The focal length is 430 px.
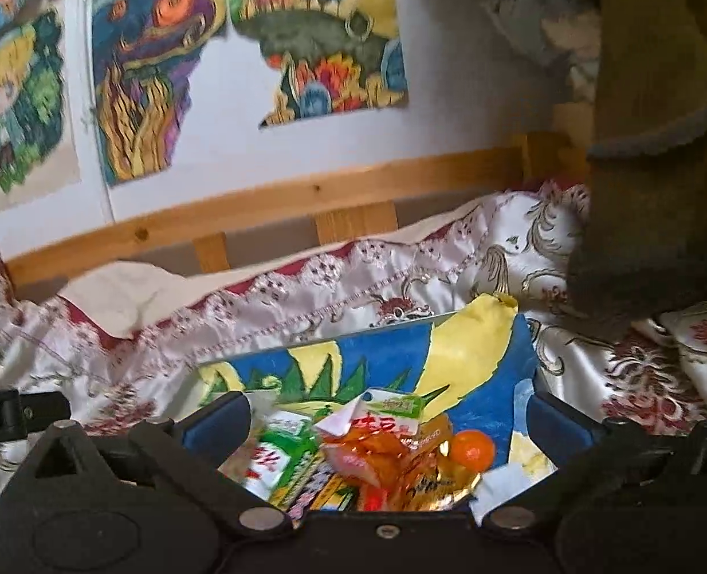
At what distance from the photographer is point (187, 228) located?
24.52 inches

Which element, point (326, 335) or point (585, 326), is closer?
point (585, 326)

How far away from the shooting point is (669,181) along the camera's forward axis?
0.222 meters

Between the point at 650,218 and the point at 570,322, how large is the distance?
12.8 cm

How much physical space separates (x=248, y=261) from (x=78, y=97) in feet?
1.473

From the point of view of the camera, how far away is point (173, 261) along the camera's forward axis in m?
0.635

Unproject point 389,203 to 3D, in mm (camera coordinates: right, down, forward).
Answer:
(52, -123, 626)

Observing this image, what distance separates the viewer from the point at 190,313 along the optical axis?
0.562 m

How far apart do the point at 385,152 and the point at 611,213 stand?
45.9 centimetres

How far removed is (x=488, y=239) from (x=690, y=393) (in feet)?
0.971

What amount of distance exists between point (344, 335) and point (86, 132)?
591 mm

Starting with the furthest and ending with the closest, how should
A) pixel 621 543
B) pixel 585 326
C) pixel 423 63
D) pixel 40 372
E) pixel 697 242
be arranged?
1. pixel 423 63
2. pixel 40 372
3. pixel 585 326
4. pixel 697 242
5. pixel 621 543

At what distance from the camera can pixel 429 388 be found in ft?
1.228

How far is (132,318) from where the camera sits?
57.9 centimetres

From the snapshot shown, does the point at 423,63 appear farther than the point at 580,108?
Yes

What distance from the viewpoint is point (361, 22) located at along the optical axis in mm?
590

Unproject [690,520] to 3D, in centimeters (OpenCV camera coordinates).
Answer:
(4.9, 3.5, 4.1)

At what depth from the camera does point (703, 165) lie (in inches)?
8.22

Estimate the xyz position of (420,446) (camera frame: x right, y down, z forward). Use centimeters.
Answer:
(4.4, 10.8, 27.4)

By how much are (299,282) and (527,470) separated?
375 millimetres

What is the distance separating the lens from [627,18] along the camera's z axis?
0.209m

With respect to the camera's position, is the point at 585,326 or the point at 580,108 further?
the point at 580,108

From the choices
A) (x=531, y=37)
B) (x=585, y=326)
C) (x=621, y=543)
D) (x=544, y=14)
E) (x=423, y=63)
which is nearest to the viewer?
(x=621, y=543)
